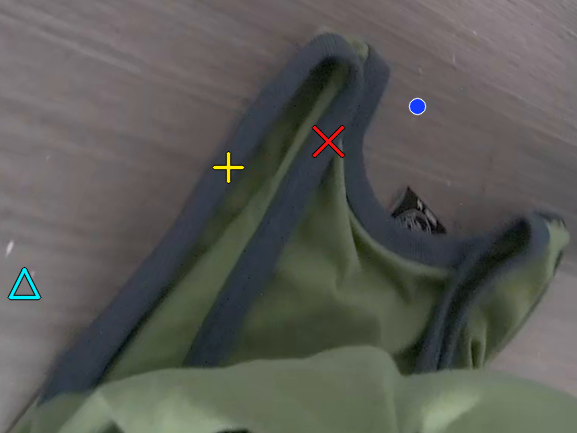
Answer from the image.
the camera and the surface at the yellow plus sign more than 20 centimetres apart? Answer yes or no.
yes
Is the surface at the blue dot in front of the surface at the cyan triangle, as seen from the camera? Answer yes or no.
no
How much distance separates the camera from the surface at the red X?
24.7 centimetres
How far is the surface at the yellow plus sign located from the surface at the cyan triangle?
8.8 centimetres
